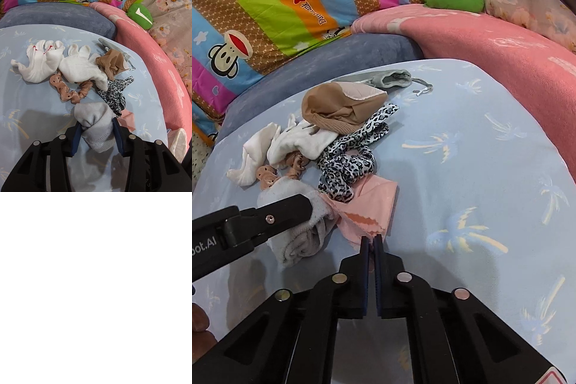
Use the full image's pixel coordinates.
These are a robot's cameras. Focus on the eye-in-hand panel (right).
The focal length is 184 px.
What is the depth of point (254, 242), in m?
0.09
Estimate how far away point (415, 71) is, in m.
0.23
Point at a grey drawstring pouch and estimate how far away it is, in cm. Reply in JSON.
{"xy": [385, 78], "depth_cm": 18.2}
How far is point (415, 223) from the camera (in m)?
0.13
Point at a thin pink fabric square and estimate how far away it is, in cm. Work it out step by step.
Location: (371, 207)
Edges: (336, 222), (396, 198)
Size in pixels = sqrt((396 - 336)**2 + (222 - 198)**2) = 65 px
True size ~ 4.8 cm
Depth = focal length * true size / size in pixels = 184 * 4.8 / 65 = 13.6 cm
